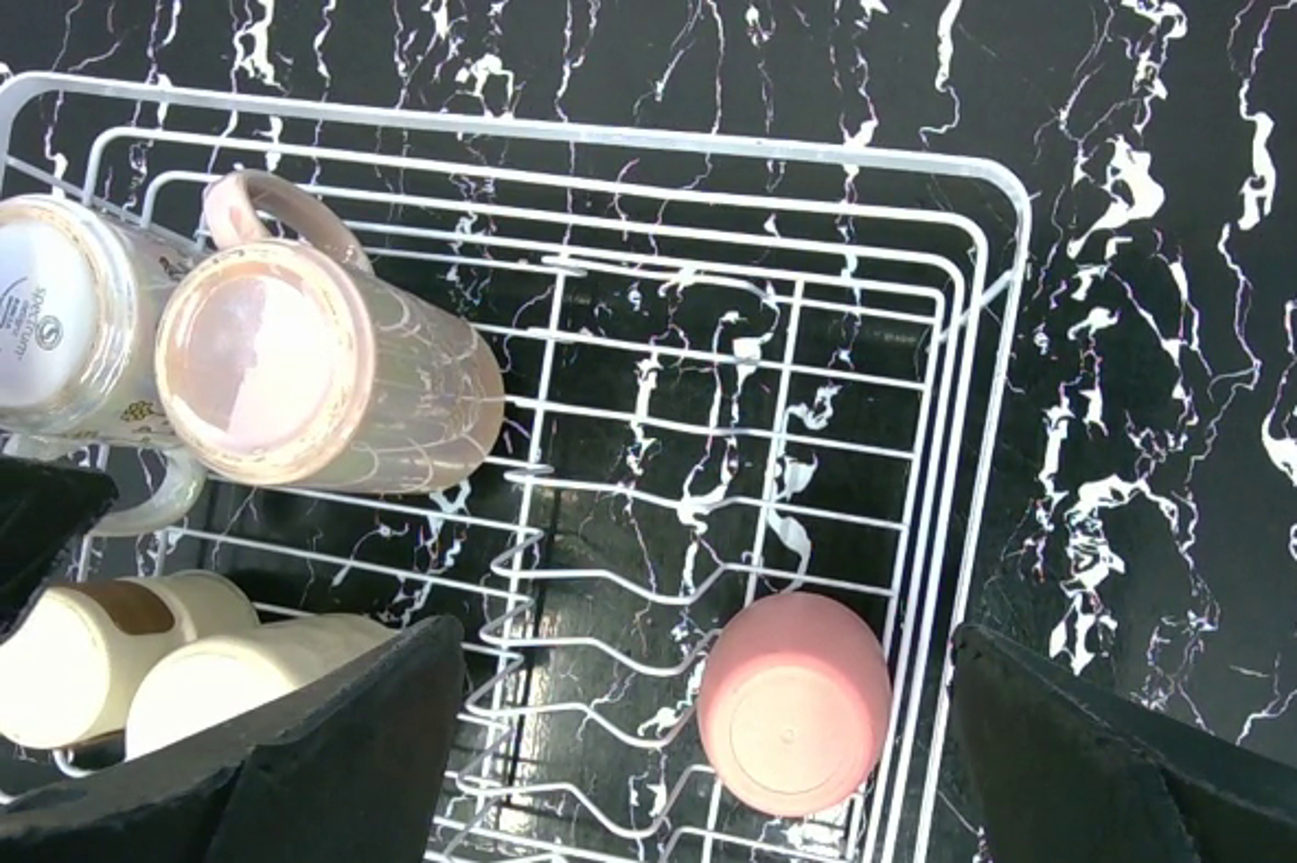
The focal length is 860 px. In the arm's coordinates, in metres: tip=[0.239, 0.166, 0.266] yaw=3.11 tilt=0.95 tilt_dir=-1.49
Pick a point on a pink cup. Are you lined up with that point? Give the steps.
Pink cup: pixel (796, 684)
Spot straight below the gripper: (777, 621)
Error right in the image ≈ 0.008 m
Error up in the image ≈ -0.019 m
Image right, in the arm's axes = (cos(yaw), sin(yaw)) = (cos(3.11), sin(3.11)) = (-1.000, 0.032)
Image up, in the arm's axes = (-sin(yaw), cos(yaw)) = (-0.032, -1.000)
Move = error right × image right + error up × image up = 0.008 × (-1.000, 0.032) + (-0.019) × (-0.032, -1.000) = (-0.007, 0.019) m
Target = tip + move = (0.239, 0.166) + (-0.007, 0.019) = (0.232, 0.185) m
Distance to move = √((-0.007)² + 0.019²) = 0.02025 m
Lined up (within 0.02 m)? 0.02025 ≥ 0.02, so no
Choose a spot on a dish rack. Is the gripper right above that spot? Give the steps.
Dish rack: pixel (752, 334)
Spot straight below the gripper: (777, 621)
Error right in the image ≈ -0.019 m
Error up in the image ≈ 0.132 m
Image right, in the arm's axes = (cos(yaw), sin(yaw)) = (cos(3.11), sin(3.11)) = (-1.000, 0.032)
Image up, in the arm's axes = (-sin(yaw), cos(yaw)) = (-0.032, -1.000)
Move = error right × image right + error up × image up = -0.019 × (-1.000, 0.032) + 0.132 × (-0.032, -1.000) = (0.015, -0.133) m
Target = tip + move = (0.239, 0.166) + (0.015, -0.133) = (0.254, 0.033) m
Distance to move = √(0.015² + (-0.133)²) = 0.134 m
Lined up (within 0.02 m)? 0.134 ≥ 0.02, so no
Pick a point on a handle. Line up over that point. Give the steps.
Handle: pixel (246, 191)
Spot straight below the gripper: (777, 621)
Error right in the image ≈ -0.190 m
Error up in the image ≈ 0.159 m
Image right, in the arm's axes = (cos(yaw), sin(yaw)) = (cos(3.11), sin(3.11)) = (-1.000, 0.032)
Image up, in the arm's axes = (-sin(yaw), cos(yaw)) = (-0.032, -1.000)
Move = error right × image right + error up × image up = -0.190 × (-1.000, 0.032) + 0.159 × (-0.032, -1.000) = (0.185, -0.165) m
Target = tip + move = (0.239, 0.166) + (0.185, -0.165) = (0.424, 0.001) m
Distance to move = √(0.185² + (-0.165)²) = 0.248 m
Lined up already (within 0.02 m)? 0.248 ≥ 0.02, so no
